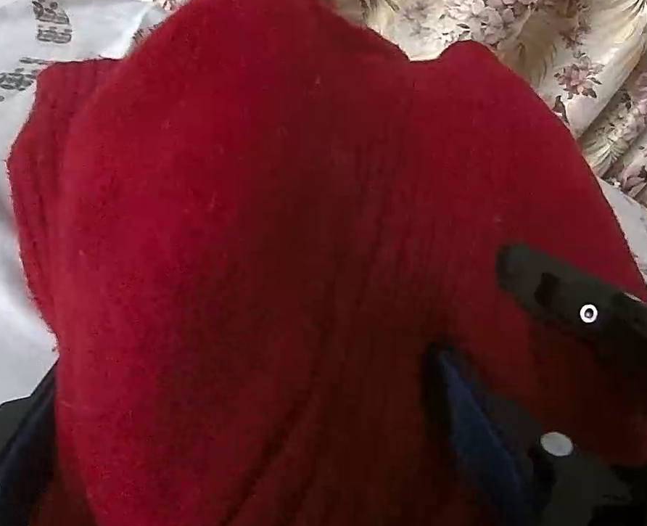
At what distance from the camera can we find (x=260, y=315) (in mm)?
93

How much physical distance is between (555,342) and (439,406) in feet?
0.148

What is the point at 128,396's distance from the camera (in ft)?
0.258

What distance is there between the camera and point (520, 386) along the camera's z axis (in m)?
0.116

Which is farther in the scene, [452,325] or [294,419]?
[452,325]

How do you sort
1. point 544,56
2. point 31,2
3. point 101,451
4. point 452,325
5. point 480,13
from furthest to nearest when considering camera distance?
point 544,56 > point 480,13 > point 31,2 > point 452,325 > point 101,451

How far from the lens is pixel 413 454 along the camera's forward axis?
0.101 metres

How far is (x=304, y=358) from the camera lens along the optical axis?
95 millimetres

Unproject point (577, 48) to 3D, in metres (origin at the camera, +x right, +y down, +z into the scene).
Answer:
(0.333, -0.257, 0.453)

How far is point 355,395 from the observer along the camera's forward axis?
0.100 meters

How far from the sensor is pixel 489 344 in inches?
4.75

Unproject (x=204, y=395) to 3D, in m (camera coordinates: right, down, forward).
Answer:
(-0.023, 0.026, 0.083)

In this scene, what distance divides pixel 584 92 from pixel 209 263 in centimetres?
55.2

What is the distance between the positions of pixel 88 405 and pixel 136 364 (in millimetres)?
15

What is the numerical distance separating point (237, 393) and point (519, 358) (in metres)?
0.082

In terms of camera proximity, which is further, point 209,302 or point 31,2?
point 31,2

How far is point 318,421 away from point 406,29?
456 mm

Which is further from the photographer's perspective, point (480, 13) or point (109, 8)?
point (480, 13)

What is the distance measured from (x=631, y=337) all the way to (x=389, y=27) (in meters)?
0.446

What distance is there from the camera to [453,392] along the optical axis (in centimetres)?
10.1

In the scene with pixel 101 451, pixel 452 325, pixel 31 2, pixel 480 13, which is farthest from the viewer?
pixel 480 13

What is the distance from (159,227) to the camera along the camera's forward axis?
0.291ft

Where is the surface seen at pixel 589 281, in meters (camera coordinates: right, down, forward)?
(0.075, 0.006, 0.110)
